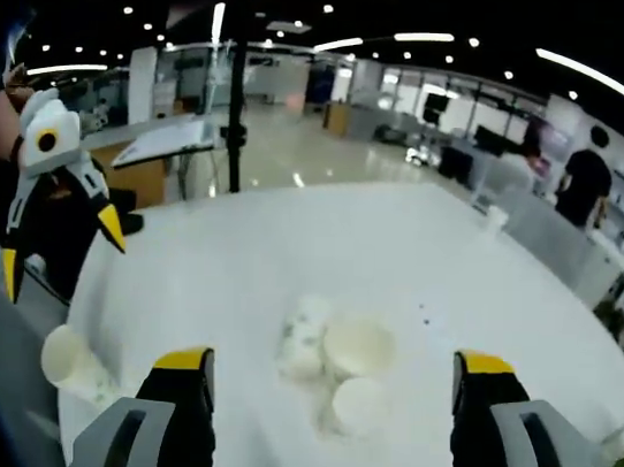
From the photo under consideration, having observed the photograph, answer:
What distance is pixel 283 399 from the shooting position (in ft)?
0.752

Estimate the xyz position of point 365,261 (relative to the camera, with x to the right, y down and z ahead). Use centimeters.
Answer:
(10.2, 5.4, 45.6)

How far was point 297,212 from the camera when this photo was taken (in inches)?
22.98

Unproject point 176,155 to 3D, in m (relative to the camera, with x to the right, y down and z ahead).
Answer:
(-0.318, -0.183, 0.489)

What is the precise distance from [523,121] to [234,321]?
18.041 feet

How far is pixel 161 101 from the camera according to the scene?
408.5 centimetres

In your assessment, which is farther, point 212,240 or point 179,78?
point 179,78

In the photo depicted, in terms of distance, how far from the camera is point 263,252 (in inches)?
17.49

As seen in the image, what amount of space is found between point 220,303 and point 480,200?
2.180 meters

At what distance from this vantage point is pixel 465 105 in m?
3.869

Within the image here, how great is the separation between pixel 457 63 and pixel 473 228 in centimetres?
534.4

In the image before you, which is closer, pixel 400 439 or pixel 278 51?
pixel 400 439

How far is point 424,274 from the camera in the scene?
1.446 feet

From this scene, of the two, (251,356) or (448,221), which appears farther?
(448,221)

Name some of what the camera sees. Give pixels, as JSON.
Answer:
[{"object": "lone cup", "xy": [66, 358]}]

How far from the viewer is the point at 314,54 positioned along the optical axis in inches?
175.25

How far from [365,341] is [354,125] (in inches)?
186.53

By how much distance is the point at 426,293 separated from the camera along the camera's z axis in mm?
397
